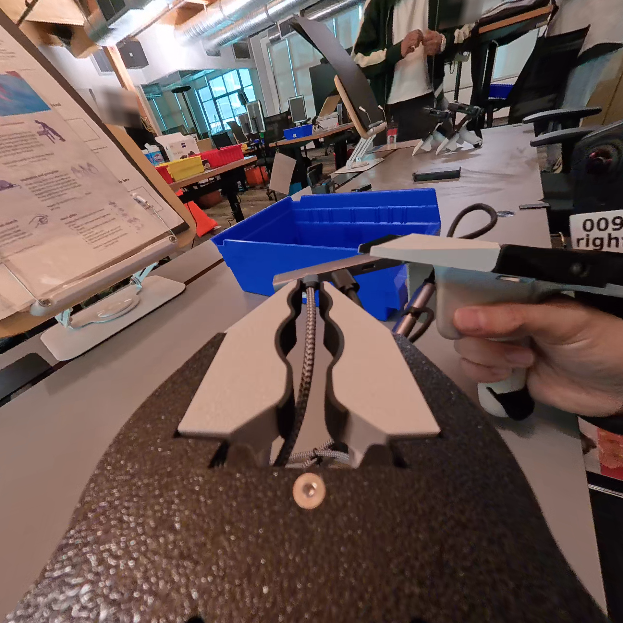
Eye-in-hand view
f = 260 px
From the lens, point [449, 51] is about 75 in away.
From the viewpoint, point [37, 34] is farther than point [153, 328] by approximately 172 in.
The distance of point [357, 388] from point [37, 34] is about 339 in.
